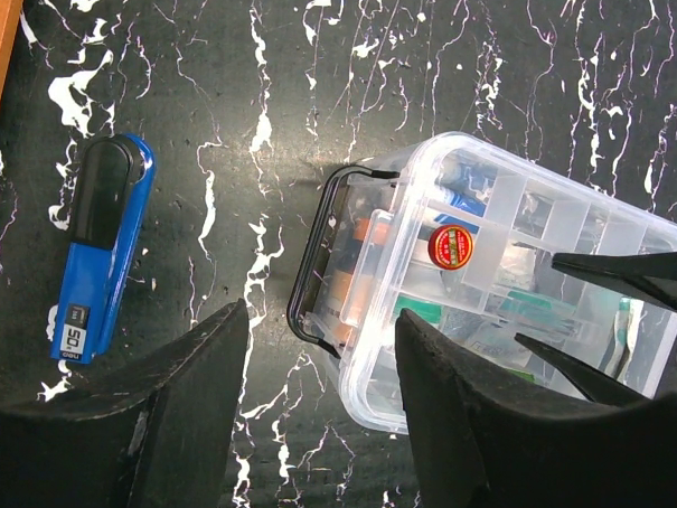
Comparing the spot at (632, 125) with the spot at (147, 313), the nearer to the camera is the spot at (147, 313).
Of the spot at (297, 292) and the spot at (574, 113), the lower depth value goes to the spot at (297, 292).
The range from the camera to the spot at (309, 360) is 35.2 cm.
